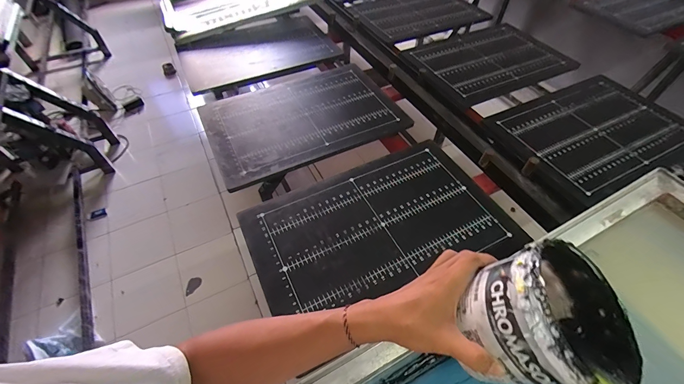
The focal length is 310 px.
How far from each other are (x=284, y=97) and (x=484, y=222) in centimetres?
71.7

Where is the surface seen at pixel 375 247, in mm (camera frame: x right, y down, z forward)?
(74, 123, 680)

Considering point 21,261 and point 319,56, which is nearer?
point 319,56

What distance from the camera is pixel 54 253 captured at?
1507 millimetres

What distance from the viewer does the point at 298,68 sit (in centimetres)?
111.8

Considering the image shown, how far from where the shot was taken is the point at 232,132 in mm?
930

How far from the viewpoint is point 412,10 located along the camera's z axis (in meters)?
1.341

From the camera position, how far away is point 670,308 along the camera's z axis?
0.515 m

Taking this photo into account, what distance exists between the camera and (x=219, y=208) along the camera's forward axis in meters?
1.776

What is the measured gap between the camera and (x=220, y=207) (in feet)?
5.844

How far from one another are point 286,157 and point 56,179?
1.721 metres

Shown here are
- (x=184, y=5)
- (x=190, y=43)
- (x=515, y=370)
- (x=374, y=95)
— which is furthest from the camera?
(x=184, y=5)

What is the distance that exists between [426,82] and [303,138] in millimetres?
461

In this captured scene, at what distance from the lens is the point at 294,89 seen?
1036 millimetres

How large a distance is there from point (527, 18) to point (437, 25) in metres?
1.462

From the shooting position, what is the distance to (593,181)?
81.4 cm

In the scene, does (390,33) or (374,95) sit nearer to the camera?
(374,95)

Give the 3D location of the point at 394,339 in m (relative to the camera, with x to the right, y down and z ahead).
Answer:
(0.053, 0.149, 0.311)

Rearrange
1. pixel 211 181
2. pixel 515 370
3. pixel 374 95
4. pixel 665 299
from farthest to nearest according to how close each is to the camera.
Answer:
pixel 211 181, pixel 374 95, pixel 665 299, pixel 515 370

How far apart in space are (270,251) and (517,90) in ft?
3.230

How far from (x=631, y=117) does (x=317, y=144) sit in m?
0.981

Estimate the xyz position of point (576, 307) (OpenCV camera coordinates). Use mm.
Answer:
(246, 122, 323)

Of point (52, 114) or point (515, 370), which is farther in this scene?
point (52, 114)
